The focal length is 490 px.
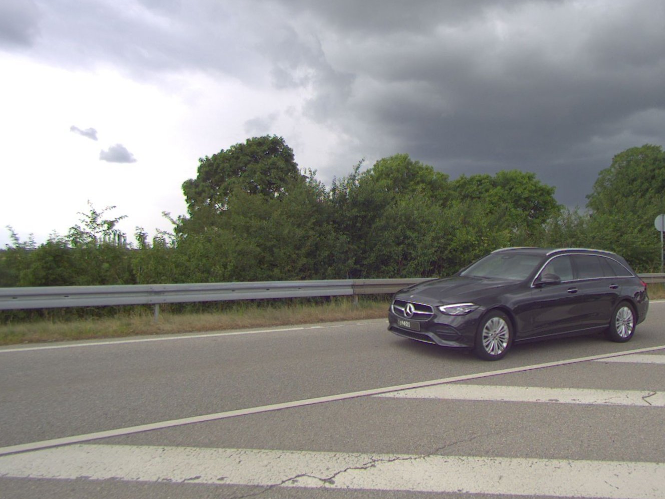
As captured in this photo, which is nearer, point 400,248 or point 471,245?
point 400,248

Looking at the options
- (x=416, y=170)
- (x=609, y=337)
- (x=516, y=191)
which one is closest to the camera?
(x=609, y=337)

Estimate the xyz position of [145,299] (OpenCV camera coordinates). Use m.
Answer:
(-3.15, 0.80, 8.56)

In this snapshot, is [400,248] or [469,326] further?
[400,248]

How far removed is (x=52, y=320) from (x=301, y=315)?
14.4 feet

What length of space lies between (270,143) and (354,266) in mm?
23032

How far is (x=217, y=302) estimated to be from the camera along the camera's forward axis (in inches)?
428

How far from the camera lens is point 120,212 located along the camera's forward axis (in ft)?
36.9

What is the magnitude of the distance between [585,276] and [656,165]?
42.3m

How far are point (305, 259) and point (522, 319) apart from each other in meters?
6.04

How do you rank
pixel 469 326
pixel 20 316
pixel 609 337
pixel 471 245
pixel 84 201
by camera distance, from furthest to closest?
pixel 471 245 → pixel 84 201 → pixel 20 316 → pixel 609 337 → pixel 469 326

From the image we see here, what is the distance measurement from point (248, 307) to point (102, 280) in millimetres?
2901

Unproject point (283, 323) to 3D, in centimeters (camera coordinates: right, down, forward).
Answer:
(-86, 126, 885)

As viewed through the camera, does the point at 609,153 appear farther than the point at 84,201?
Yes

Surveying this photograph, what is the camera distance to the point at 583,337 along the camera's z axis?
7673 mm

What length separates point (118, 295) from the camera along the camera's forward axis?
27.4ft

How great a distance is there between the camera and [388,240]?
12.7 metres

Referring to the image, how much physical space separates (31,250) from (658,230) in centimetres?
1893

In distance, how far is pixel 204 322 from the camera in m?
8.56

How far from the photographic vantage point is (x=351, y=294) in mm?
10635

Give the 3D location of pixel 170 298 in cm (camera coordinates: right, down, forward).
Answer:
(-279, 81, 877)

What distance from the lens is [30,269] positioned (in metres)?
9.18

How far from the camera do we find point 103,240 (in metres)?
10.6
